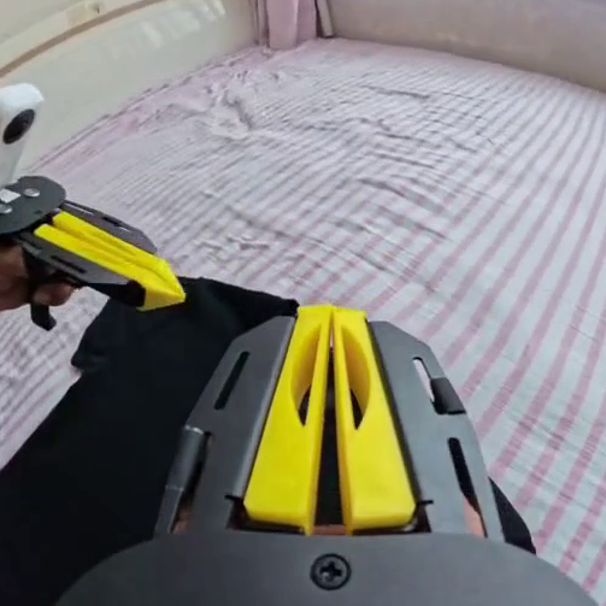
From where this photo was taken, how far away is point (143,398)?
Approx. 46.2 cm.

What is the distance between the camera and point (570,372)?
Approx. 34.8 cm.

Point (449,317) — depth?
Approx. 44.0 cm.

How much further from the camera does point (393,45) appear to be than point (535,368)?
Approx. 104.6 cm.

